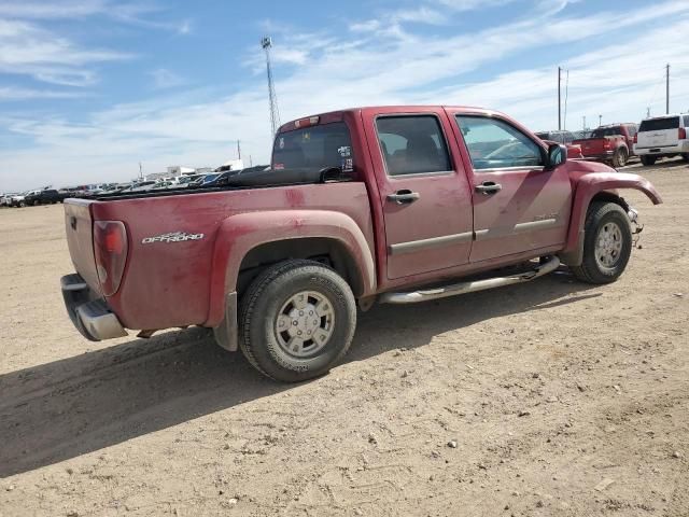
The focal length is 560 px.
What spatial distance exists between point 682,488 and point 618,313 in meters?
2.59

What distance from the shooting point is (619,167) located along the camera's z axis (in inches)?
931

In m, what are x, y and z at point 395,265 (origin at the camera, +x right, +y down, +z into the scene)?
(0.39, 0.05, 4.27)

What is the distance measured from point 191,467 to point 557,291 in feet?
13.7

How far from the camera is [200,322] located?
11.6ft

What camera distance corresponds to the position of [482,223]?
473 cm

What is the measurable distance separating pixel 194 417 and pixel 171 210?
1.31 meters

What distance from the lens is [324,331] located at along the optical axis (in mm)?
3969

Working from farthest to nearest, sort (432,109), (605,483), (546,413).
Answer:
1. (432,109)
2. (546,413)
3. (605,483)

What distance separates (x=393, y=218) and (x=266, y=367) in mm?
1444

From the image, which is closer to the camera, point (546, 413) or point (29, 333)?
point (546, 413)

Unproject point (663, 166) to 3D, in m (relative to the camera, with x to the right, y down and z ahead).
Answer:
(12.59, -3.63, 22.08)

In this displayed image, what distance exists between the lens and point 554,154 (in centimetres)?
524

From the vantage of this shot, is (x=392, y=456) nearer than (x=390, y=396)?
Yes

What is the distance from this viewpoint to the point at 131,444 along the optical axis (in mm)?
3268

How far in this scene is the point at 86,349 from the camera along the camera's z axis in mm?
5105

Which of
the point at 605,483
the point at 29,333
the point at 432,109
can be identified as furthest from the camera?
the point at 29,333

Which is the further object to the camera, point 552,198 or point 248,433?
point 552,198

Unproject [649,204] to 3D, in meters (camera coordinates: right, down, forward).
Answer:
(6.78, -1.21, 12.44)

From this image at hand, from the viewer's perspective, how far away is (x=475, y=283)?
480 cm

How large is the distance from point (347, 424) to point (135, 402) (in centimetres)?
157

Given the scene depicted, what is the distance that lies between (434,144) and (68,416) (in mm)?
3384

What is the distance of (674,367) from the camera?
3.68m
